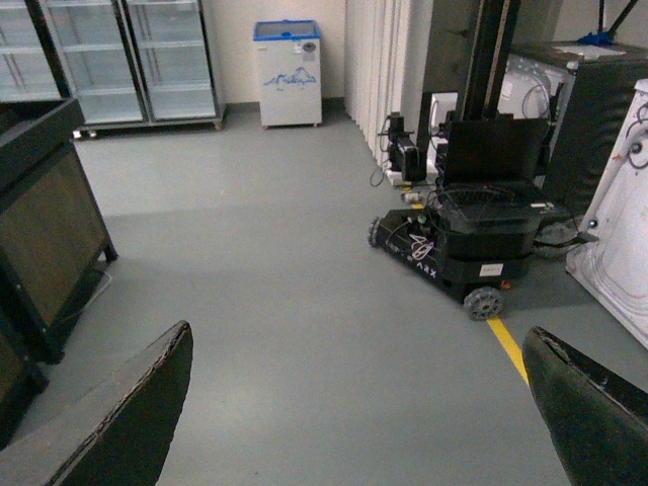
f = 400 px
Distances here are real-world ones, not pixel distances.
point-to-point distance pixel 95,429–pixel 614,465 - 91 millimetres.
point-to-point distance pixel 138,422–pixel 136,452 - 6 millimetres.
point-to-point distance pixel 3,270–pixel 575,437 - 1245 millimetres.
